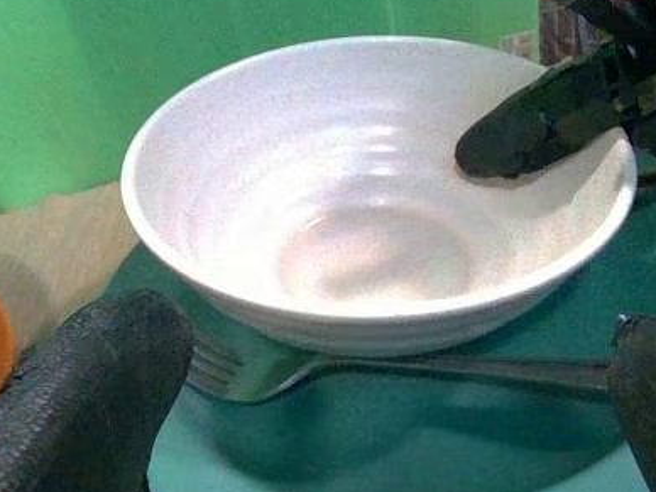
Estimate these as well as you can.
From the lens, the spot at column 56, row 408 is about 6.7cm away.
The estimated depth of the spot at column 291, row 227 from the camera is 27.1cm.
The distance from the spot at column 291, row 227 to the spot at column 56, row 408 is 20.5cm.
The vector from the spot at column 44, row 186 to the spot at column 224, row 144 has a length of 17.3cm.
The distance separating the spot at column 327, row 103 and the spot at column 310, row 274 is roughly 7.4cm.
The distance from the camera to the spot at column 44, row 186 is 38.9cm.
